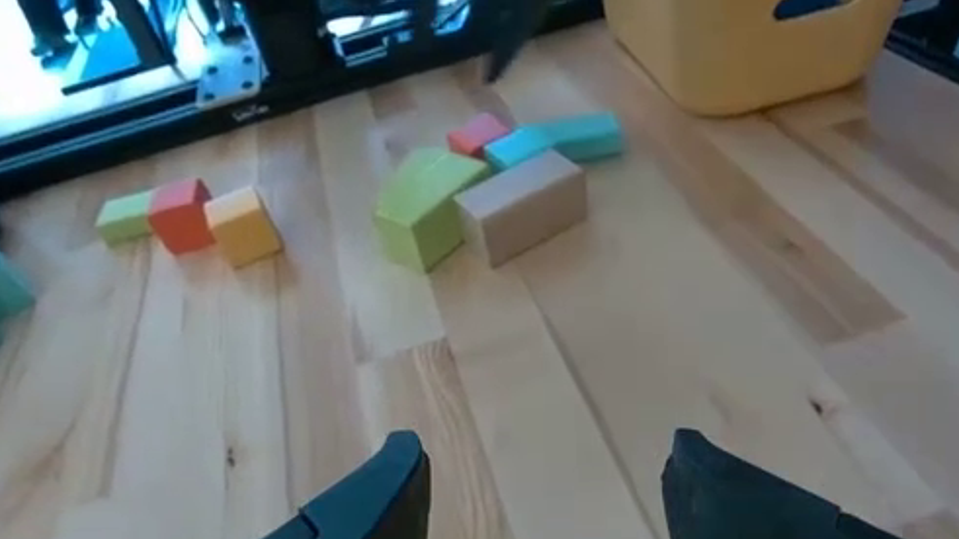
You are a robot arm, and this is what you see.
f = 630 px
- Given that the blue block at <526, 143> won't move, must the red block at <178, 219> go left or right to reach it?
A: right
B: left
- A: right
- Is the beige block at <530, 202> too wide for the robot's fingers, which open to 1.6 centimeters?
A: No
B: Yes
- B: Yes
- In the wrist camera image, does the red block at <178, 219> need to be moved right or left to be at the beige block at <530, 202>?
A: left
B: right
- B: right
